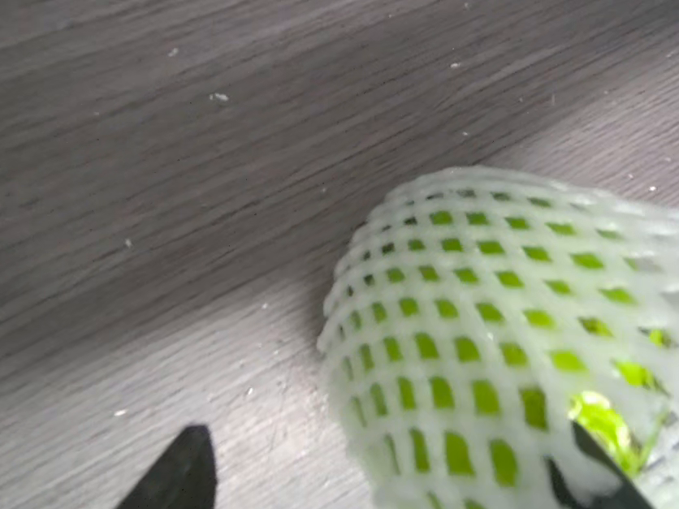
**Question:** How far does the camera sit from point (290,466)?
[a] 30.0 cm
[b] 16.1 cm
[c] 8.7 cm
[d] 55.9 cm
**Answer:** b

**Question:** So how far is point (196,321) from point (290,466)?
[a] 19.9 cm
[b] 9.6 cm
[c] 4.7 cm
**Answer:** c

**Question:** Checking: how far is point (163,92) from my camera right now?
[a] 7.3 cm
[b] 4.0 cm
[c] 13.1 cm
**Answer:** c

**Question:** Estimate the depth separation of point (227,249) relative to point (80,2).
[a] 8.0 cm
[b] 15.3 cm
[c] 2.2 cm
[d] 4.2 cm
**Answer:** c

**Question:** I need the depth offset of point (196,321) relative to point (404,416), please.
[a] 6.0 cm
[b] 4.3 cm
**Answer:** b

